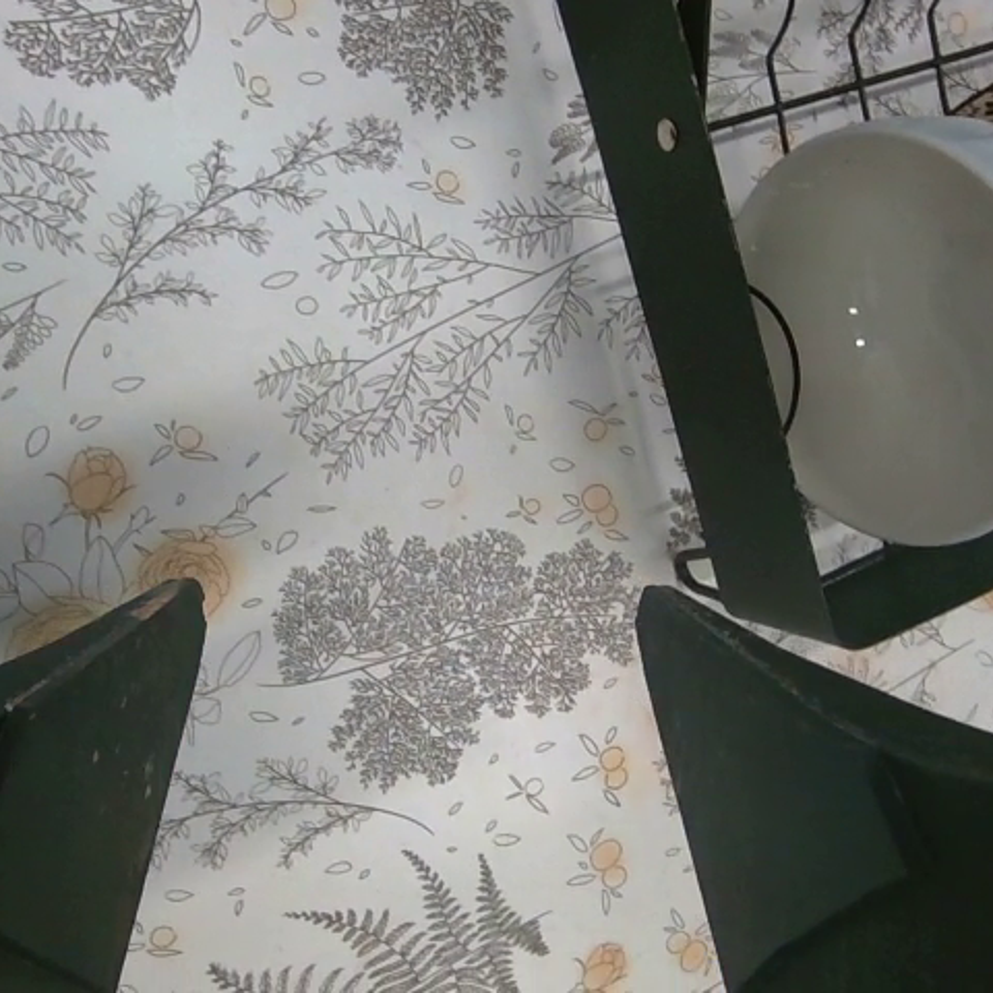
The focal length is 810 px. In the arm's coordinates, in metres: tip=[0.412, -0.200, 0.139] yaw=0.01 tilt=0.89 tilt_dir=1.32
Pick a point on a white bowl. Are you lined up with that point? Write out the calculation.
White bowl: at (927, 249)
Spot straight below the gripper: (313, 551)
Gap right in the image: about 0.148 m
Gap up in the image: about 0.084 m
Image right, in the arm's axes = (cos(yaw), sin(yaw)) = (cos(0.01), sin(0.01)) = (1.000, 0.010)
Image up, in the arm's axes = (-sin(yaw), cos(yaw)) = (-0.010, 1.000)
Move = gap right * image right + gap up * image up = 0.148 * (1.000, 0.010) + 0.084 * (-0.010, 1.000) = (0.147, 0.085) m
Target = tip + move = (0.412, -0.200) + (0.147, 0.085) = (0.559, -0.115) m
Length of the move = sqrt(0.147^2 + 0.085^2) = 0.170 m
Lined up (within 0.02 m)? 0.170 >= 0.02, so no
